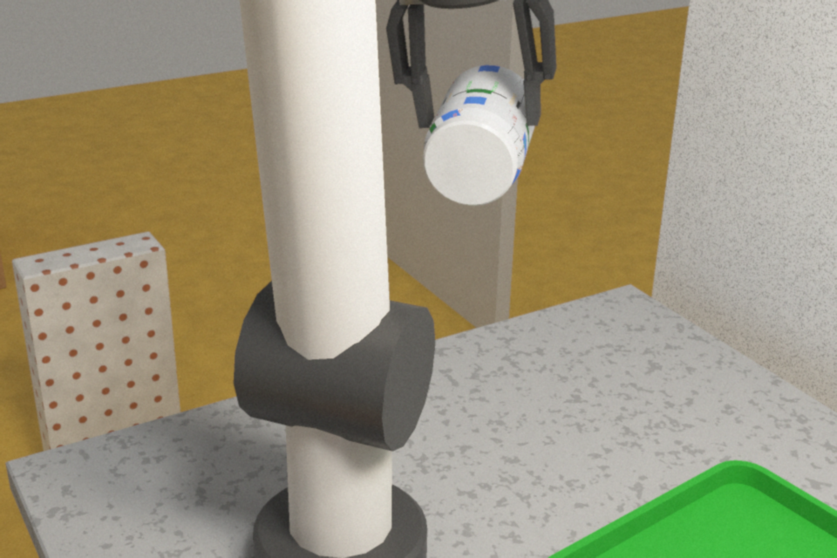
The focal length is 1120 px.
The point at (618, 547) is how far from the jar at (478, 136)?
1) 0.610 meters
2) 1.109 meters
3) 0.336 meters
3
Where along the depth axis is the jar at (478, 136), counting from the camera?
1) 1.749 meters
2) 0.892 meters
2
What's the depth of the point at (356, 424) in this frame?
1) 2.816 meters
2) 0.346 meters
3) 0.696 meters
4) 1.400 meters
3
Where along the depth axis is the point at (684, 10), counting from the camera?
1) 13.565 meters
2) 6.295 meters
3) 2.921 meters
2
What distance separates the point at (642, 393) from the point at (375, 428)?
1) 0.405 meters
2) 0.724 meters
1
